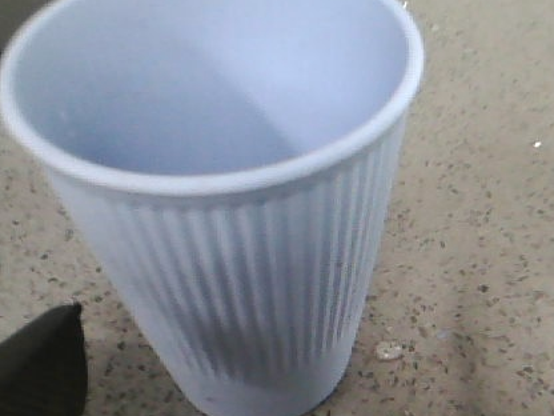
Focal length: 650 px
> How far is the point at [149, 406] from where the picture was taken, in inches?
Its depth is about 7.8 in.
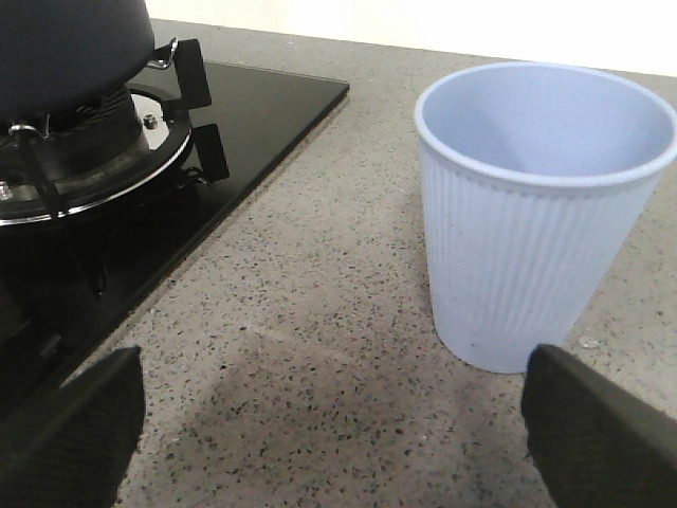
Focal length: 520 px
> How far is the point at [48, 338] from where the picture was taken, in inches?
Its depth is about 9.5 in.
